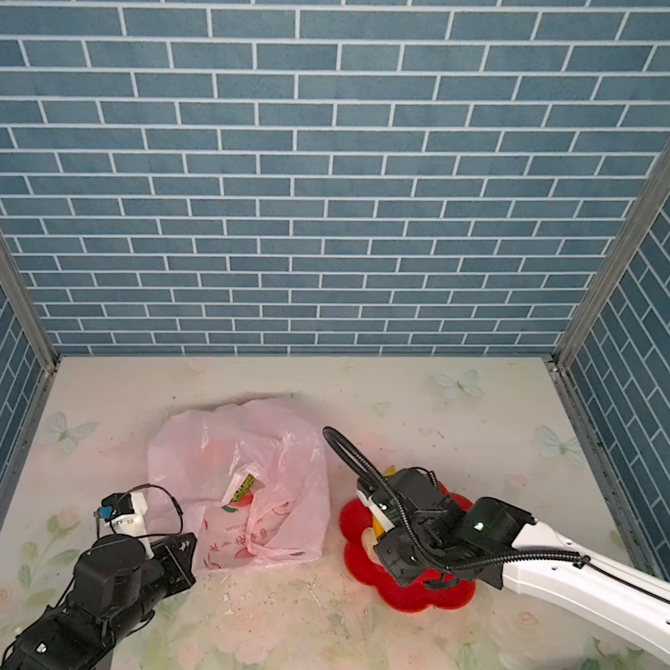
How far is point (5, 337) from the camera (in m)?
1.102
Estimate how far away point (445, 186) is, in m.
0.955
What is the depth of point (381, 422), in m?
1.124
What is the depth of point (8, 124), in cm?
87.5
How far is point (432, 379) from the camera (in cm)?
120.5
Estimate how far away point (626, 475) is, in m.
1.070
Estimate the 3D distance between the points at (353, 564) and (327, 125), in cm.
71.3
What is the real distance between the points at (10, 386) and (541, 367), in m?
1.159
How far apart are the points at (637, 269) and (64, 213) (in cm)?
108.2
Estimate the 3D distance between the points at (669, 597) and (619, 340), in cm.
77.1
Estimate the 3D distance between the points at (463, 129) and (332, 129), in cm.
21.3
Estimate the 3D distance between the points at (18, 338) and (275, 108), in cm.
71.2
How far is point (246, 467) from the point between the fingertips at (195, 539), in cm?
14.4
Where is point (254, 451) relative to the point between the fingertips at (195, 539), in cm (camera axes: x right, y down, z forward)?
7.8, -11.8, 9.7
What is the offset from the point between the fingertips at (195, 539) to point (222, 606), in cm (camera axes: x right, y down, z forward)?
2.6, 13.4, 10.5
